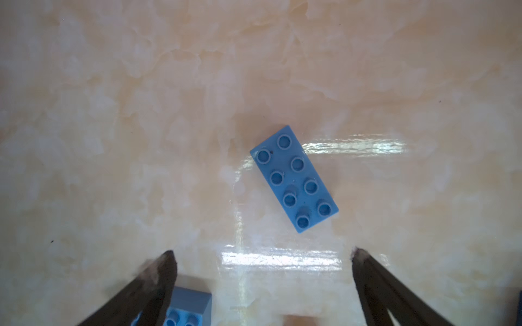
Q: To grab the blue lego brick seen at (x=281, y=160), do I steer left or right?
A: Right
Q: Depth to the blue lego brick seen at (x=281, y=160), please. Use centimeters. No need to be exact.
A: Approx. 12 centimeters
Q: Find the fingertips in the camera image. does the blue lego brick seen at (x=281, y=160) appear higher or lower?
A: Higher
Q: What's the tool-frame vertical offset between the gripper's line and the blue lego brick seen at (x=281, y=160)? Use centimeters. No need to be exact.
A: Up: 4 centimeters
